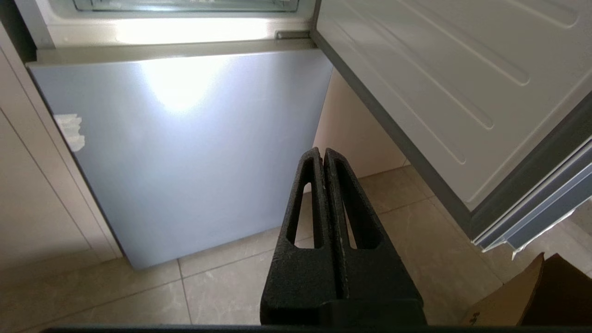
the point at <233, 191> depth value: 0.94 m
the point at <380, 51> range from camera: 0.51 m
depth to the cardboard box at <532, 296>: 0.79 m
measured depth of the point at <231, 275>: 1.10 m
